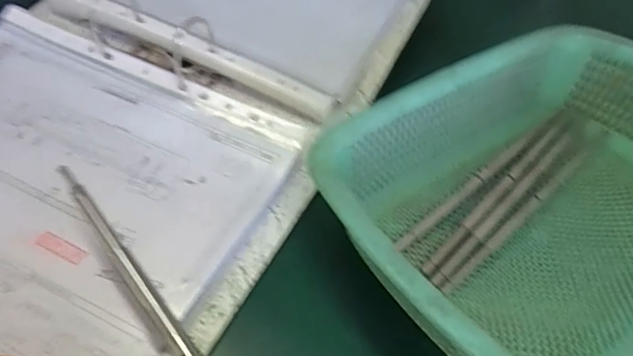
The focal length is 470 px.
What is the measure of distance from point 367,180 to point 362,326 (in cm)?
10.0

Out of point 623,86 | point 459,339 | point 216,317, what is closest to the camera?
point 459,339

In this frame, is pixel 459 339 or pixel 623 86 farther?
pixel 623 86

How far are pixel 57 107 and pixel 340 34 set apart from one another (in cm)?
38.3

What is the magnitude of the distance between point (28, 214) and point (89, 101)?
10.6 centimetres

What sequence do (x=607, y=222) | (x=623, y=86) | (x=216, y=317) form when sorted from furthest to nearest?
(x=623, y=86), (x=607, y=222), (x=216, y=317)

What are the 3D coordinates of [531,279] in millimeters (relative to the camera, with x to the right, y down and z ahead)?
(142, 67, 310)

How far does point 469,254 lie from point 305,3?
0.407 metres

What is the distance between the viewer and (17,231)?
301mm

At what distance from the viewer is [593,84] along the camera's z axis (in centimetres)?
38.5

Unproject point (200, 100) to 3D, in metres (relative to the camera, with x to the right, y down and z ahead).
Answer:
(-0.093, -0.063, 0.379)

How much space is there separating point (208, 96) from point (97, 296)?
17.5 cm

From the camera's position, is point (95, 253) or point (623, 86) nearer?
point (95, 253)

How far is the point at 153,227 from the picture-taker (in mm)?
312

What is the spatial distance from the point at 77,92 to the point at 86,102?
14mm

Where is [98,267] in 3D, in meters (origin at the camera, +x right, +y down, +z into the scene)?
(-0.135, 0.055, 0.291)

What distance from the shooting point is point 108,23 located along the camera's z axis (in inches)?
16.72

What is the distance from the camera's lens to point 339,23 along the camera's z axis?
0.620 meters

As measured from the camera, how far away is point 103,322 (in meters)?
0.269

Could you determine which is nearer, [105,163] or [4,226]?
[4,226]

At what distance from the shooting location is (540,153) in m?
0.370

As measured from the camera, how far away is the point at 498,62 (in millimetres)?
357

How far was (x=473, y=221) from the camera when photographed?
0.325 metres
